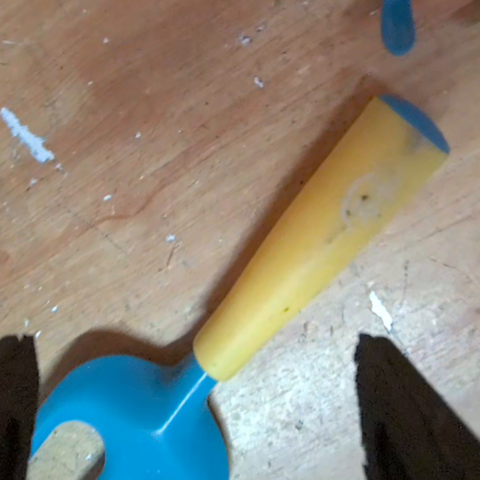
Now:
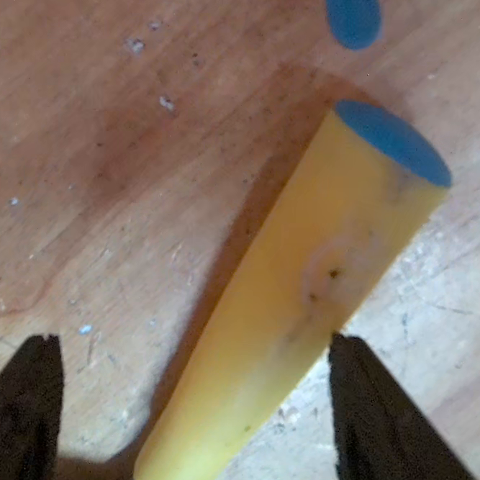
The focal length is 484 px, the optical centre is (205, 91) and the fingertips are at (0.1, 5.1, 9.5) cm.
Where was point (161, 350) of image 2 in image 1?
[223, 262]
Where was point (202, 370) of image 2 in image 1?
[259, 266]
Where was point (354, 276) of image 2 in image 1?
[377, 202]
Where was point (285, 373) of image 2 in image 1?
[321, 268]
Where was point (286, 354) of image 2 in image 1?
[324, 252]
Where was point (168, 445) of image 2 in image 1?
[224, 321]
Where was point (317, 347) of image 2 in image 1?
[346, 249]
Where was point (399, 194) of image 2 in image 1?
[414, 149]
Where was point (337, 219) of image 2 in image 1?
[371, 162]
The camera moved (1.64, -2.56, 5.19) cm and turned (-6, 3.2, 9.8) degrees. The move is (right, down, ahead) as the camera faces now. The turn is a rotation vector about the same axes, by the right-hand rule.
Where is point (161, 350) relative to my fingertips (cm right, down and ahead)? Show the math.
Match in image 1: (223, 262)
Lens distortion: small
Without the rotation = (223, 262) rotated by (6, -3.2, -9.8) degrees = (220, 204)
Parallax in y = 204 - 350 = -146 px
Pixels from centre = 204 - 91 = 113 px
Depth = (focal length * move down - pixels from centre * move ahead) / parallax = (484 * (-2.56) - 113 * 5.19) / (-146) = (-1239.04 - 586.47) / (-146) = -1825.51 / (-146) = 12.5 cm
Right of the camera: about -1.1 cm
Down from the camera: about 6.2 cm
From the fingertips = (right, down, depth) - fingertips = (-1.1, 6.2, 12.5) - (0.1, 5.1, 9.5) = (-1.2, 1.1, 3.0) cm
Is that point where the fingertips would close? no
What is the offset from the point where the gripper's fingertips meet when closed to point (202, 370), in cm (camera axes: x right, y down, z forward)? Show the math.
Match in image 1: (259, 266)
Lens distortion: small
Without the rotation = (259, 266) rotated by (6, -3.2, -9.8) degrees = (254, 201)
Parallax in y = 201 - 370 = -169 px
Pixels from centre = 201 - 91 = 110 px
Depth = (focal length * move down - pixels from centre * move ahead) / parallax = (484 * (-2.56) - 110 * 5.19) / (-169) = (-1239.04 - 570.9) / (-169) = -1809.94 / (-169) = 10.7 cm
Right of the camera: about -0.1 cm
Down from the camera: about 5.8 cm
From the fingertips = (right, down, depth) - fingertips = (-0.1, 5.8, 10.7) - (0.1, 5.1, 9.5) = (-0.2, 0.7, 1.2) cm
Is that point where the fingertips would close? maybe
